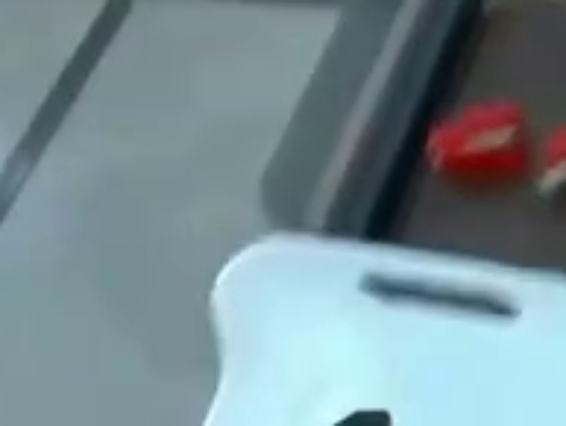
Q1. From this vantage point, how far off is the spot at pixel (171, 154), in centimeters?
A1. It's roughly 183.6 cm from the lens.

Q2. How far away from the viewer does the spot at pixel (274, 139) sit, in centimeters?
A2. 173.9 cm or so.

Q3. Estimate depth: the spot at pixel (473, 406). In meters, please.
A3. It's about 0.334 m away.

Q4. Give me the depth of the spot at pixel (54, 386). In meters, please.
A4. Estimated at 1.642 m.

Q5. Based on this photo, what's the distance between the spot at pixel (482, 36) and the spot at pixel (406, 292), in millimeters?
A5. That's roughly 177 mm.

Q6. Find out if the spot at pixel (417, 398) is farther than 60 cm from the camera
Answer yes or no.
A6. no

